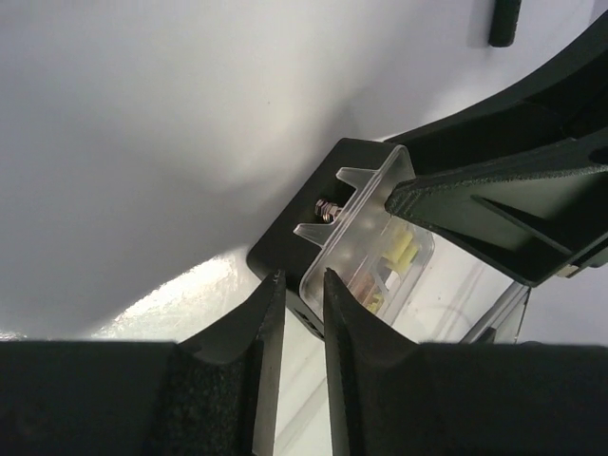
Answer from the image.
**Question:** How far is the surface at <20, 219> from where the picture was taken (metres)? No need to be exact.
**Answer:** 0.10 metres

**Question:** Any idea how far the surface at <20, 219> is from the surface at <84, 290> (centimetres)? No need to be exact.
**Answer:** 3 centimetres

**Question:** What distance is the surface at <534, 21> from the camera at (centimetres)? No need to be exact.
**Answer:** 34 centimetres

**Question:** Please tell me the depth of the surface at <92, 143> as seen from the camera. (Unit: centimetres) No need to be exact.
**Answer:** 11 centimetres

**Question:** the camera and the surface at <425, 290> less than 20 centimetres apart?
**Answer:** no

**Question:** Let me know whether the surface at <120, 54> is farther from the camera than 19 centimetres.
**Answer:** no

